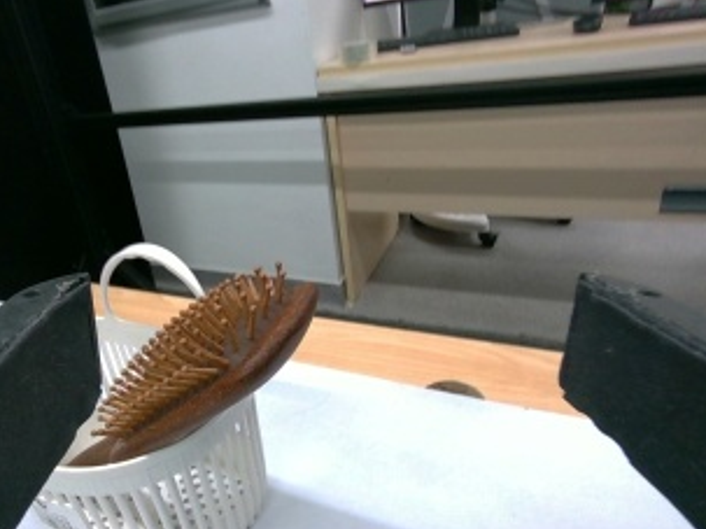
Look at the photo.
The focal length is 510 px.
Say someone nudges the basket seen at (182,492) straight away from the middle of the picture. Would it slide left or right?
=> left
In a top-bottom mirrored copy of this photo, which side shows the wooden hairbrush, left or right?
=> left
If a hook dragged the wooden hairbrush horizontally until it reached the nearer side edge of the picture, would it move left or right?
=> left
